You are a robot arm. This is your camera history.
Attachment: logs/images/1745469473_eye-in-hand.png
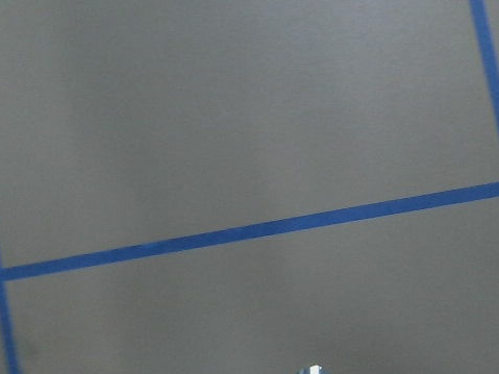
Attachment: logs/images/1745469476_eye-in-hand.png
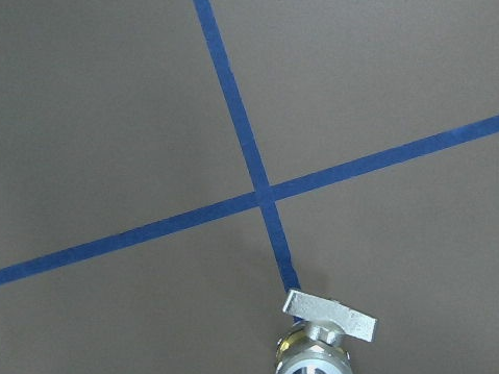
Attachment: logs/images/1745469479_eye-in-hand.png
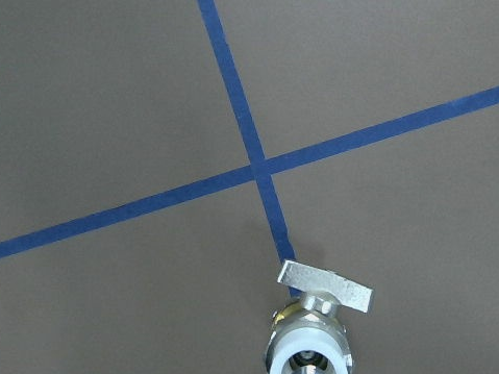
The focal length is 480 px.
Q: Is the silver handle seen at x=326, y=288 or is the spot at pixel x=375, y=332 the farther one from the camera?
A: The spot at pixel x=375, y=332 sits farther back.
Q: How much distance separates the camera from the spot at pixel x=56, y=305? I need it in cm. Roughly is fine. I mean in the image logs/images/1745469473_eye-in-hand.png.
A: The spot at pixel x=56, y=305 sits about 38 centimeters away.
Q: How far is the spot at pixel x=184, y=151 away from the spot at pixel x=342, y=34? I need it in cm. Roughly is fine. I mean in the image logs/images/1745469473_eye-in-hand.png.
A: ~15 centimeters
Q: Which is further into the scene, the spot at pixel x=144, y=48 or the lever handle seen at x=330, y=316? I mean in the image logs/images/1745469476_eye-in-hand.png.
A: My answer is the spot at pixel x=144, y=48.
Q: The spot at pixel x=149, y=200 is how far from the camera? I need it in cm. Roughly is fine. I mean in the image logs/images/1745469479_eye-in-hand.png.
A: About 31 centimeters from the camera.
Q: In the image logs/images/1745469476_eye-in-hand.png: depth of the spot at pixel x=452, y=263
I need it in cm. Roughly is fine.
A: Looks like 29 centimeters.
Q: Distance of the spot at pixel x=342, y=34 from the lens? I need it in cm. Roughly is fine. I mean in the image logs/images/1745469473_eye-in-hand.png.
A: It's roughly 35 centimeters from the lens.
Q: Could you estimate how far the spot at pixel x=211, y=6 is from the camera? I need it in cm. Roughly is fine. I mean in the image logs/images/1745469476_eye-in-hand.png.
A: Close to 32 centimeters.
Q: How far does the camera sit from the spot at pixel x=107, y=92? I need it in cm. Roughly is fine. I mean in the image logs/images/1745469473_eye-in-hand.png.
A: Its depth is about 38 centimeters.
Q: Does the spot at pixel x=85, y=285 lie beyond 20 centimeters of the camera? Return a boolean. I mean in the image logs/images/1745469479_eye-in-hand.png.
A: True
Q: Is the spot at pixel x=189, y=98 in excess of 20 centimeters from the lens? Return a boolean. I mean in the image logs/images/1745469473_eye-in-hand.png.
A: True
